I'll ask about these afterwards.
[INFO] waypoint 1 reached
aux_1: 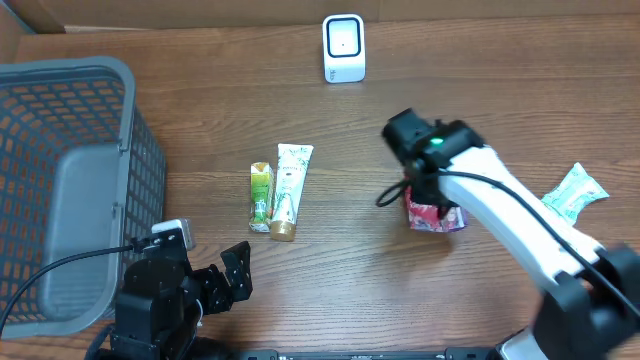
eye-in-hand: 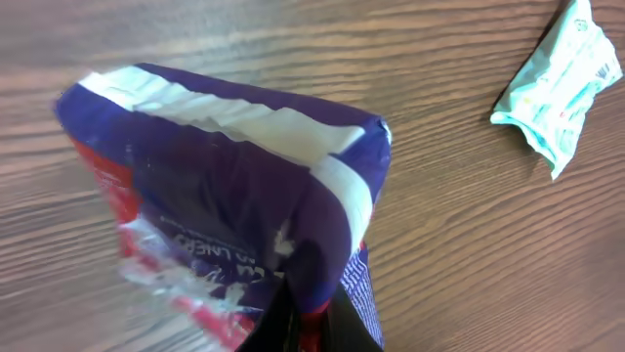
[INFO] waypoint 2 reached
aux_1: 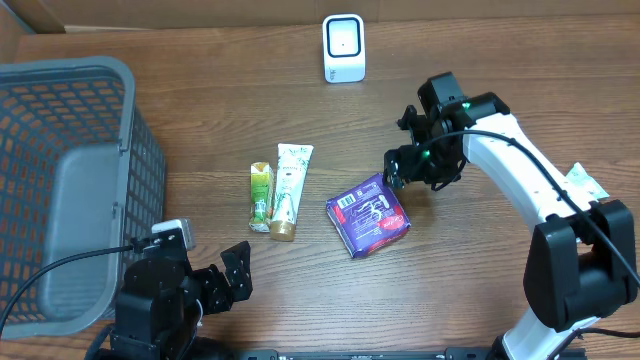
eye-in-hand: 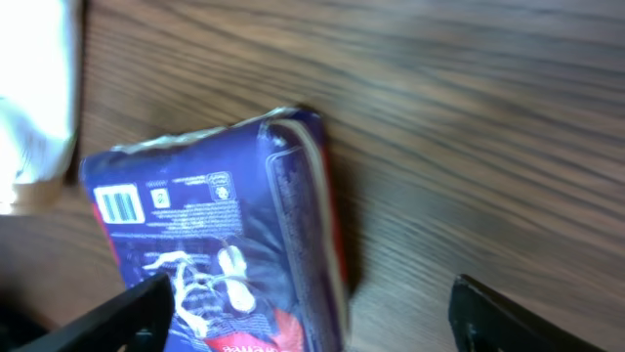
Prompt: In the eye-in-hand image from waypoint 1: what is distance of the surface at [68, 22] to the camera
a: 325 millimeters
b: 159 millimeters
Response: b

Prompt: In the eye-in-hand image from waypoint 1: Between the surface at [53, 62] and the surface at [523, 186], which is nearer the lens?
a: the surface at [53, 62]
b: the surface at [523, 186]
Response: a

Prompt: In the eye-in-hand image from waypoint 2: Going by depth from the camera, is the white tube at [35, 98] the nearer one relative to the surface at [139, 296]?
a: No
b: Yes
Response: a

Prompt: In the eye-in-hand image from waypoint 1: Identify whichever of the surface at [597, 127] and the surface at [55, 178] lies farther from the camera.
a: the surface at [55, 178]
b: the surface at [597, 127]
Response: b

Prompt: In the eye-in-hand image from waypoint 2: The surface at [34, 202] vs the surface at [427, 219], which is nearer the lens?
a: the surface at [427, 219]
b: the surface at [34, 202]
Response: a

